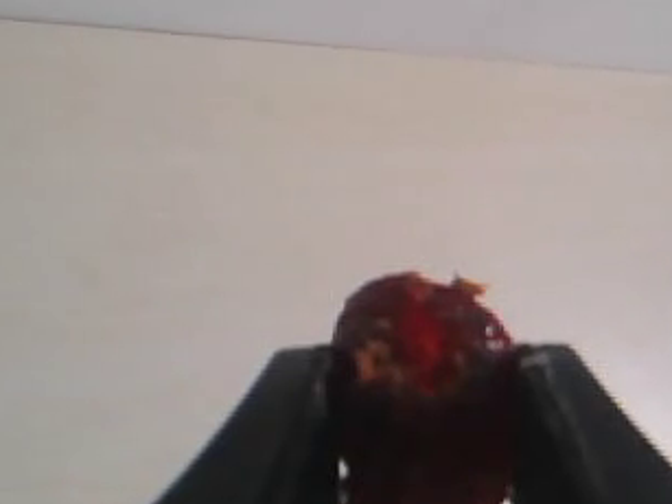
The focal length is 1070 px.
Input: Which one is farther, camera-wise: pixel [550, 432] or pixel [399, 147]?
Output: pixel [399, 147]
Input: So which is further, pixel [44, 156] or pixel [333, 275]?
Output: pixel [333, 275]
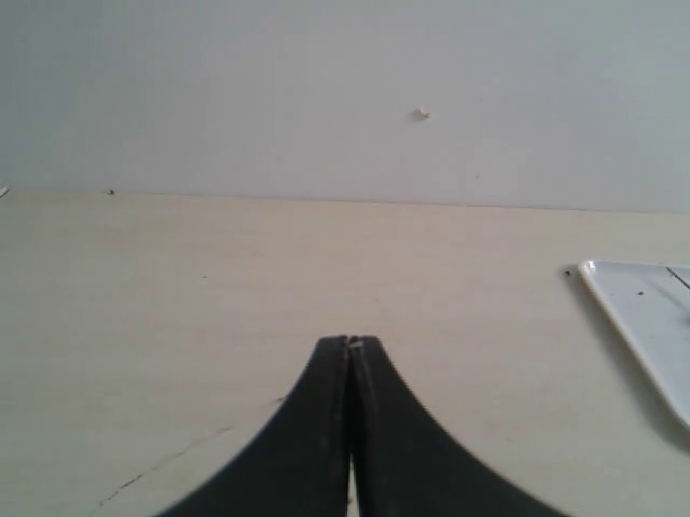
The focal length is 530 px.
Input: Which one is farther, camera-wise: pixel [527, 360] or pixel [95, 195]?
Output: pixel [95, 195]
Input: So which is further, pixel [189, 317] or pixel [370, 46]?
Output: pixel [370, 46]
